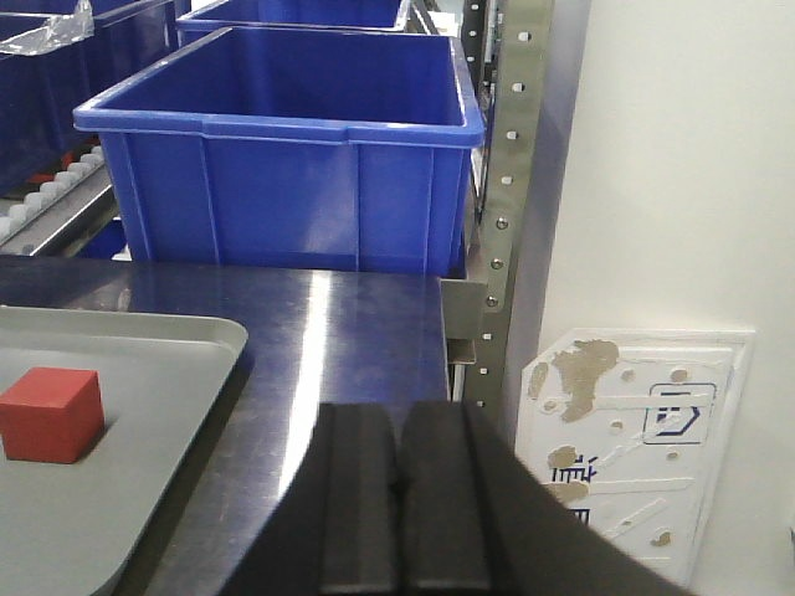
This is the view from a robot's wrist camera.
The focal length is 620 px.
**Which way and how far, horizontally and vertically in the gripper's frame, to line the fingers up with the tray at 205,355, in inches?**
The sideways and vertical offset from the gripper's axis to the tray at 205,355 is 4.9 in to the left and 4.9 in down.

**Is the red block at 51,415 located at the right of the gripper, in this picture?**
no

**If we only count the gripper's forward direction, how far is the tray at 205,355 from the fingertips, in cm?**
Only counting the approach direction, the tray at 205,355 is forward of the fingertip plane by 26.4 cm.

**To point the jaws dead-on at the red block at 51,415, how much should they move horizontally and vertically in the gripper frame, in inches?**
To line the gripper up with the red block at 51,415 in its own frame, it should move 6.4 in to the left and 3.8 in down.

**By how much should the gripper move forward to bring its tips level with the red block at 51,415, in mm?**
The approach depth from the fingertips to the red block at 51,415 is about 153 mm.

